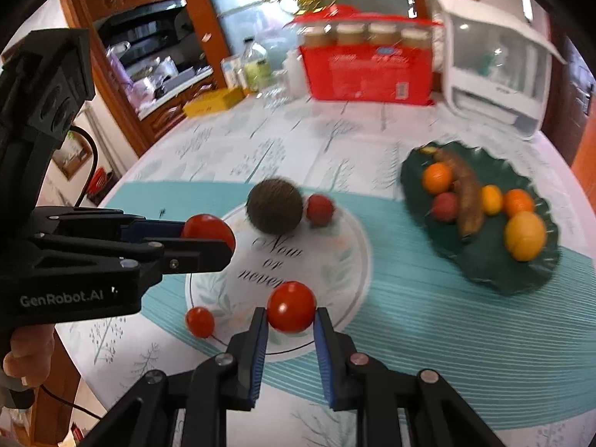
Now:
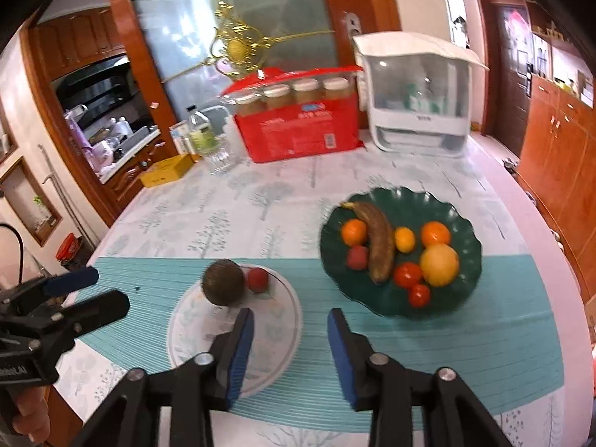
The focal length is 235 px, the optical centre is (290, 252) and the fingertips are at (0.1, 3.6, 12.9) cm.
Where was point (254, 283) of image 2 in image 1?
[315, 213]
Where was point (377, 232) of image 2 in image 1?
[468, 181]
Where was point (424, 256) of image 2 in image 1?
[511, 223]
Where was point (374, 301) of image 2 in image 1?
[458, 259]
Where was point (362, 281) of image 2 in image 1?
[447, 234]
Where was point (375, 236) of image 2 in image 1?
[465, 185]
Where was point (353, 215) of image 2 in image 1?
[434, 161]
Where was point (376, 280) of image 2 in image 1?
[468, 233]
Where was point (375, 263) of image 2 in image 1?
[466, 215]
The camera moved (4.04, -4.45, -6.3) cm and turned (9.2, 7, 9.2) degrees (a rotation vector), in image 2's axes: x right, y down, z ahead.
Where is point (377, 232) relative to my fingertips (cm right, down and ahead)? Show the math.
Match in image 1: (468, 181)
Lens distortion: too large to triangulate
Depth by eye ~ 29.5 cm
Right of the camera ~ 11.6 cm
Down from the camera ~ -2.7 cm
From the fingertips = (right, down, depth) - fingertips = (11.6, -2.7, 29.5) - (0.1, 3.6, 12.9) = (11.5, -6.3, 16.6) cm
Between the fingers? no
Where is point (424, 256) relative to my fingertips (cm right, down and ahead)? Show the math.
Match in image 1: (511, 223)
Lens distortion: too large to triangulate
Depth by eye ~ 25.4 cm
Right of the camera ~ 16.4 cm
Down from the camera ~ 0.4 cm
From the fingertips = (right, down, depth) - fingertips = (16.4, 0.4, 25.4) - (0.1, 3.6, 12.9) = (16.3, -3.2, 12.5) cm
Between the fingers? no
